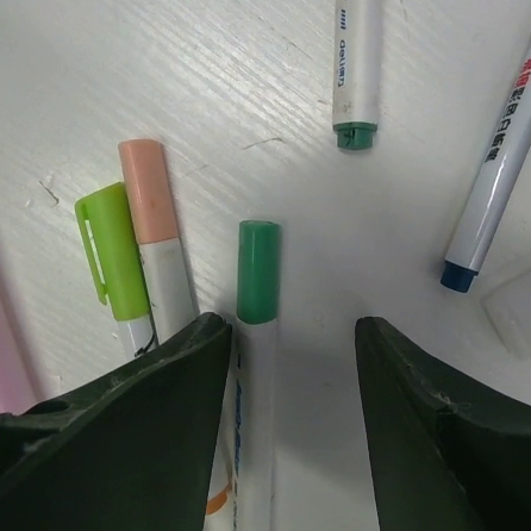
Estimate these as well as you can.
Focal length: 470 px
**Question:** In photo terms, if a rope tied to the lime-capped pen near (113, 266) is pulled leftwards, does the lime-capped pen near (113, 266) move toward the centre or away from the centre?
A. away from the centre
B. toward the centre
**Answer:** A

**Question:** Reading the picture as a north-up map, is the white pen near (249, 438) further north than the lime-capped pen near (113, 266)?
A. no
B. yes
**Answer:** A

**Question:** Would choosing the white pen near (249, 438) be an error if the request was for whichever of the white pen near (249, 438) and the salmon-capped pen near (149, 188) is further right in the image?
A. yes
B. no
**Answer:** B

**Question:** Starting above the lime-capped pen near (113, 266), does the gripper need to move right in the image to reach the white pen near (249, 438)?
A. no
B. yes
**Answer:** B

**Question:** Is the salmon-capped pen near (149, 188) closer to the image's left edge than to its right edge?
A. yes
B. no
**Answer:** A

